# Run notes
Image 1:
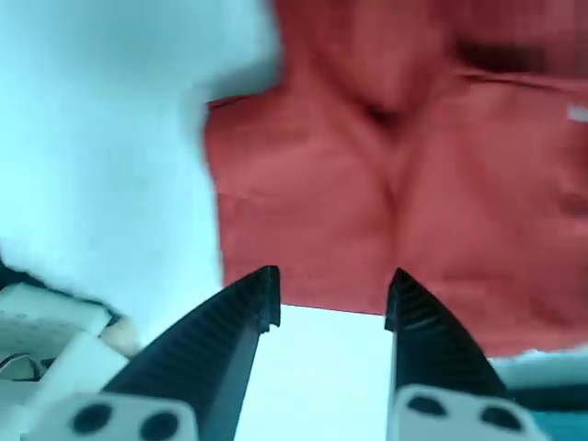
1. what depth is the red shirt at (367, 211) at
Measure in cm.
18.9 cm, roughly.
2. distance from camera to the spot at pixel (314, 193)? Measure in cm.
The spot at pixel (314, 193) sits about 18.8 cm away.
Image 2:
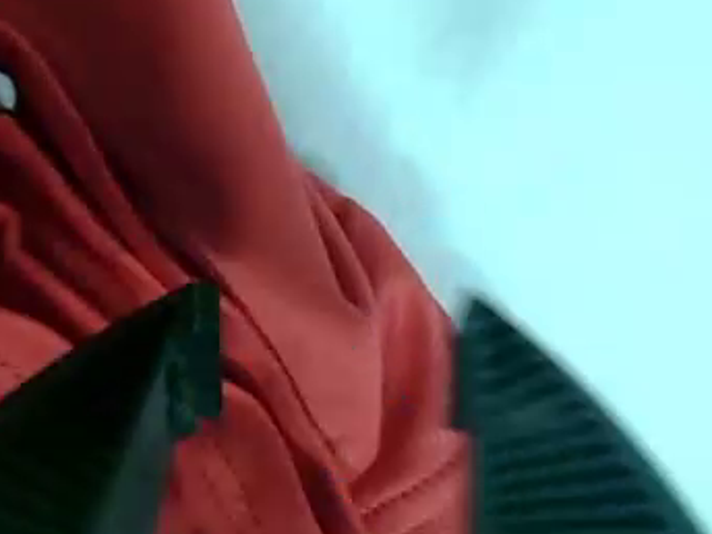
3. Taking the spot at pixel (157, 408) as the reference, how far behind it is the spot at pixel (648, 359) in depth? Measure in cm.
Roughly 6.1 cm farther from the camera.
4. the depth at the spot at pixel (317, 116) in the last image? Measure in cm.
Roughly 14.4 cm.
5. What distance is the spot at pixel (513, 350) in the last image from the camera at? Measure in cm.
Around 11.9 cm.
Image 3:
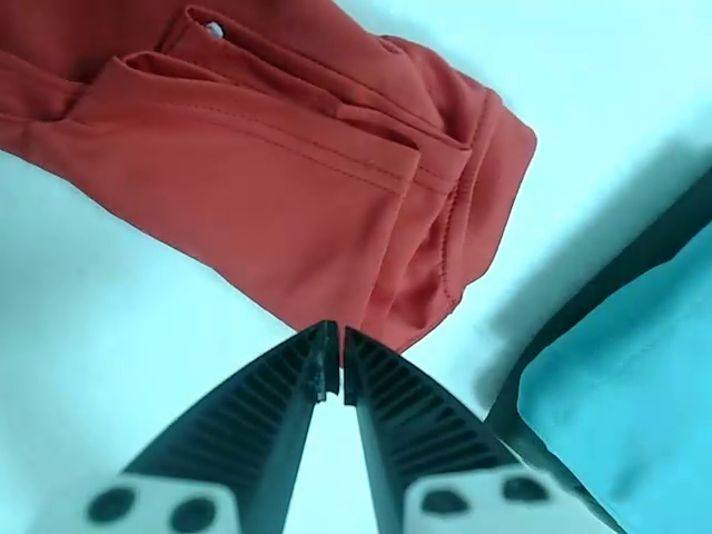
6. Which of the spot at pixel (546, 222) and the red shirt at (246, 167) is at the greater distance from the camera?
That's the spot at pixel (546, 222).
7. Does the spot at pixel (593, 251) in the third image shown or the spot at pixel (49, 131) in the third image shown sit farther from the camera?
The more distant is the spot at pixel (593, 251) in the third image shown.
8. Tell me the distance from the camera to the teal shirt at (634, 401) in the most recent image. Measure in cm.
It's roughly 19.1 cm from the lens.
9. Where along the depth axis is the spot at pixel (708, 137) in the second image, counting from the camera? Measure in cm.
Estimated at 15.4 cm.
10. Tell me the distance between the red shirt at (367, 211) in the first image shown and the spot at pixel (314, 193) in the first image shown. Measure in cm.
Just about 2.6 cm.
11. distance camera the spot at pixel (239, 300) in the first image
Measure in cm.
Looks like 11.5 cm.
